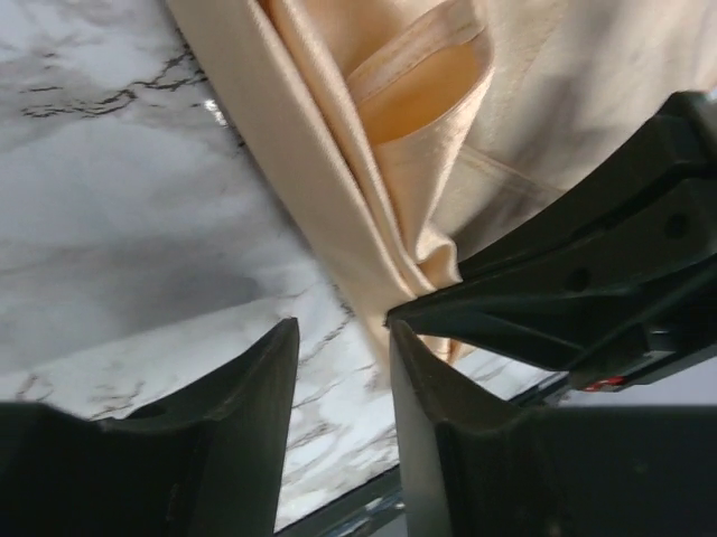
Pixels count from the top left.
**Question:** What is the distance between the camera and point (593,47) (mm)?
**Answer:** 182 mm or so.

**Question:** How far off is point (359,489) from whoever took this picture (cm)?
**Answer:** 35.0 cm.

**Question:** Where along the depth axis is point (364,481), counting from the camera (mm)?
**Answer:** 347 mm, roughly.

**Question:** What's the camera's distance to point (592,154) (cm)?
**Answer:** Somewhere near 23.7 cm.

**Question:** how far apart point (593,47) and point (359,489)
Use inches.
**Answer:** It's about 13.0 in.

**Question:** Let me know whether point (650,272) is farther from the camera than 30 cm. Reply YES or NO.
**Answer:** NO

